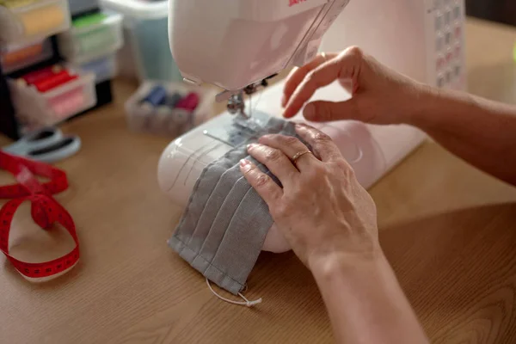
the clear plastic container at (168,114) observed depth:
1021 millimetres.
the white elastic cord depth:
786 millimetres.
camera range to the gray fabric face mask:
802 millimetres.
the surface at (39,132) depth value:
1011 millimetres.
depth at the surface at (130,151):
997 millimetres.
